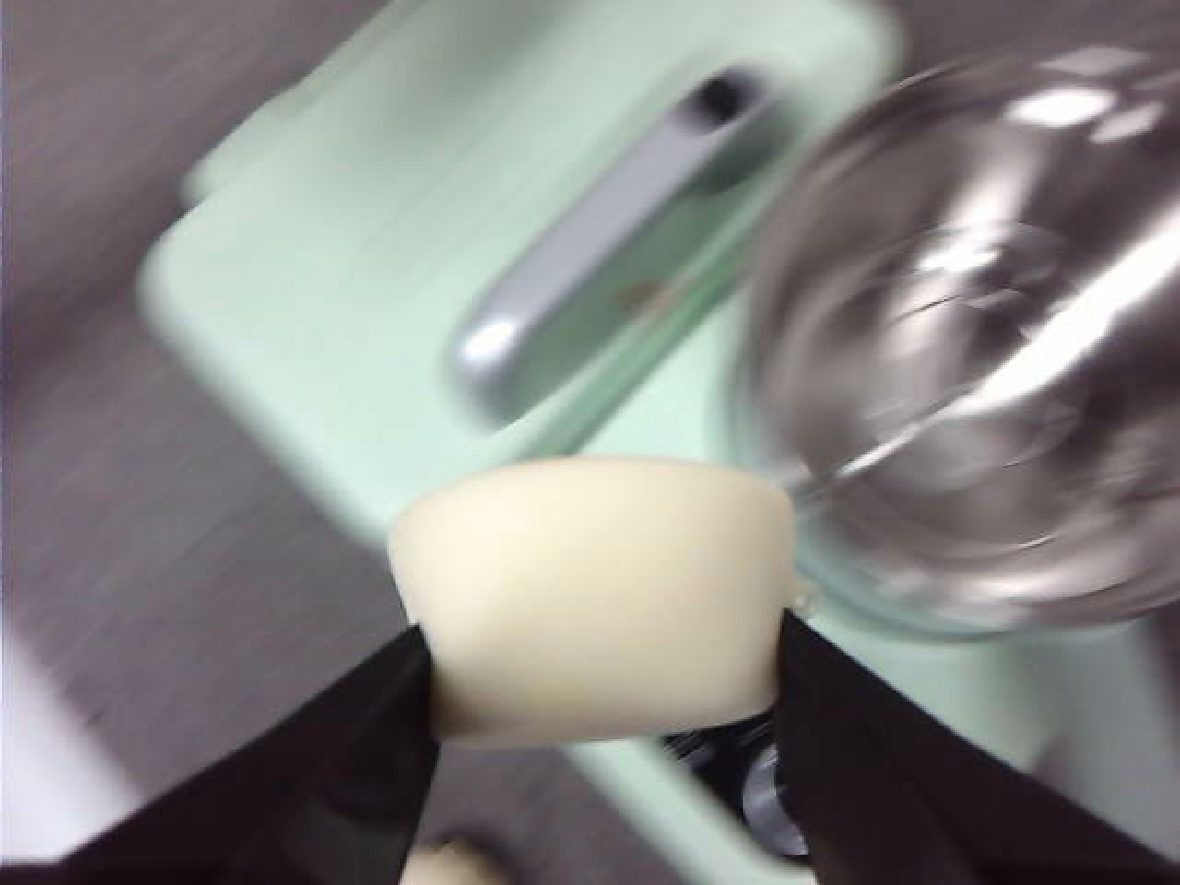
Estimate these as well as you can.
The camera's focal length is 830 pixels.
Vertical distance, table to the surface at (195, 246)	8.8 cm.
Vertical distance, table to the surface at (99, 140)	0.0 cm.
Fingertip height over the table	22.2 cm.
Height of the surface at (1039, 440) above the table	10.8 cm.
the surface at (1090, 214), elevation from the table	12.4 cm.
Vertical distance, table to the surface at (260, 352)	8.7 cm.
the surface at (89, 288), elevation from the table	0.0 cm.
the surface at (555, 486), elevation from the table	23.6 cm.
